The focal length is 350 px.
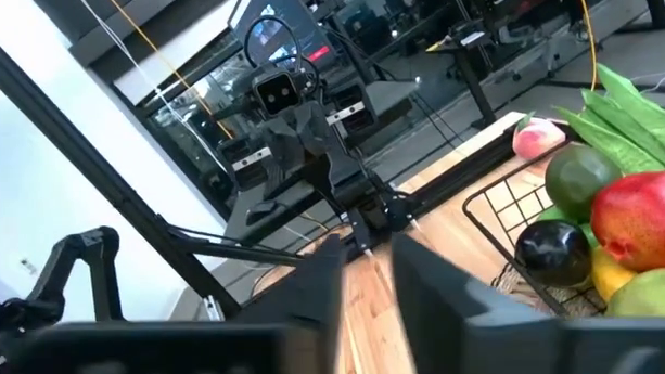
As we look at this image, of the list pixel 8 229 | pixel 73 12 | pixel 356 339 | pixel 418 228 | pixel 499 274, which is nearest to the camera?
pixel 499 274

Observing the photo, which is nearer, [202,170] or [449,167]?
[449,167]

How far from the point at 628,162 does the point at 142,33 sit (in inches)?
156.67

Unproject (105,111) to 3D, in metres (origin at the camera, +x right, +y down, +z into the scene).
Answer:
(-2.104, -0.705, 3.268)

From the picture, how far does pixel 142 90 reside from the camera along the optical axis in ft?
11.53

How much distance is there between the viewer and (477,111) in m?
3.21

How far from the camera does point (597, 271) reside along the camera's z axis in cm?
29.8

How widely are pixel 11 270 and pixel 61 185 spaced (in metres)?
0.74

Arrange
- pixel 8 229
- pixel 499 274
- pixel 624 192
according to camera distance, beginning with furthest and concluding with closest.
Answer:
pixel 8 229 → pixel 499 274 → pixel 624 192

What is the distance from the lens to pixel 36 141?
2795mm

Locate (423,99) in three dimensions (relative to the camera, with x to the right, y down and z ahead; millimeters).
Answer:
(975, -939, 3739)

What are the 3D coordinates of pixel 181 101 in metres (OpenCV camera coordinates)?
(-1.539, -0.875, 3.599)

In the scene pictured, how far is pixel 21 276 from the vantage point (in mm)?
2393

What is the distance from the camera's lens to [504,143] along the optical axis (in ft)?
2.32

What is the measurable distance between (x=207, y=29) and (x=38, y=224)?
87.53 inches

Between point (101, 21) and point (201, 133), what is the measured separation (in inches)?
52.45

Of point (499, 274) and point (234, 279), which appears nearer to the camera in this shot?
point (499, 274)

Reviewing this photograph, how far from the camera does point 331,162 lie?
67.7 centimetres

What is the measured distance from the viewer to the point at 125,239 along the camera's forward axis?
10.187 feet

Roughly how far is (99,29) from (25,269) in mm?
2226

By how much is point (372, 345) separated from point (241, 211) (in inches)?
33.44

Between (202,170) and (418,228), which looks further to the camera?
(202,170)

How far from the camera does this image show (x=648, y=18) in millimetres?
2806
